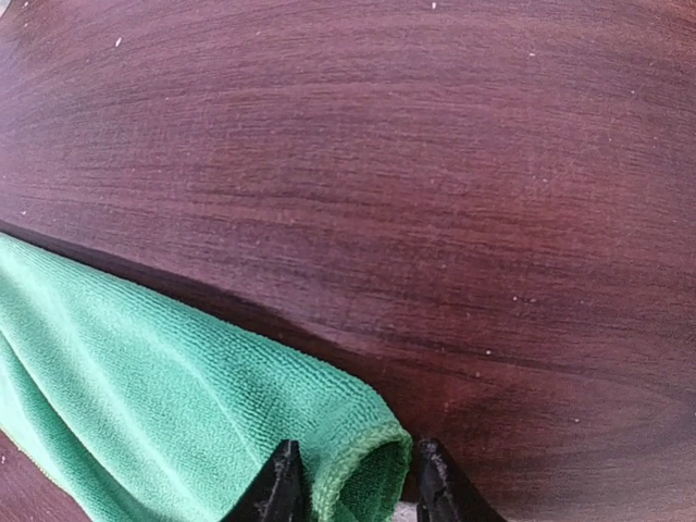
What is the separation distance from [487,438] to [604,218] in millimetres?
73

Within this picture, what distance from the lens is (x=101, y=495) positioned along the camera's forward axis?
108 mm

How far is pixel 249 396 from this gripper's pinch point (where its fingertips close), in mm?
36

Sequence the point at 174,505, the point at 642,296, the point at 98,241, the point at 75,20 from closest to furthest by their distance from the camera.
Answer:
1. the point at 642,296
2. the point at 174,505
3. the point at 98,241
4. the point at 75,20

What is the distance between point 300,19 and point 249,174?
0.208 ft

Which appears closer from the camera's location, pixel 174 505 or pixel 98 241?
pixel 174 505

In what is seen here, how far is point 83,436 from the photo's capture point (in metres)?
0.12

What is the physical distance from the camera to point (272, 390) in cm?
9.9

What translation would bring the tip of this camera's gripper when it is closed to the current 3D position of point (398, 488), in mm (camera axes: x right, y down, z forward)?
(12, 14, 2)

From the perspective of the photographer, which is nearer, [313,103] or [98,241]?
[313,103]

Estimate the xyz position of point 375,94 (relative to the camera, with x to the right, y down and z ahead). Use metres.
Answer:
(0.007, -0.052, 0.108)

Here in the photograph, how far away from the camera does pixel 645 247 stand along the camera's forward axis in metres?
0.09

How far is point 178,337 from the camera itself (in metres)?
0.11

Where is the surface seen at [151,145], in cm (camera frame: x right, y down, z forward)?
(-8.2, -4.6, 13.0)

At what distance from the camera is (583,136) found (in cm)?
9.2

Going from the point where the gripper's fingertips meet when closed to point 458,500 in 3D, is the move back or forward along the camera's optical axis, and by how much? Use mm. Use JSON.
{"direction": "back", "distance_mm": 32}

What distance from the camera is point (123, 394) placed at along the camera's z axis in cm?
11.3

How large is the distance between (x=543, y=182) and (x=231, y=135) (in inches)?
4.05

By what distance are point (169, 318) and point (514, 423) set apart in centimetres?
11.2

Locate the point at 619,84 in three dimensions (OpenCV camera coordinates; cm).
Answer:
(8.6, -5.7, 8.9)

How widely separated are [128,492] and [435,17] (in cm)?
21.6

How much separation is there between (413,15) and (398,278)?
89 mm

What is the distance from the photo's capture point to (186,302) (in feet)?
0.40

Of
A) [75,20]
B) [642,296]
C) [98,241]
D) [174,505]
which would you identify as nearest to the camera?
[642,296]

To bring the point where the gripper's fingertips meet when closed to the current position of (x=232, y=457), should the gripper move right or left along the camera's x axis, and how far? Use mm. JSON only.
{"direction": "left", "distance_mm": 41}

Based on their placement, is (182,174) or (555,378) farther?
(182,174)

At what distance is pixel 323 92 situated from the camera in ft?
0.37
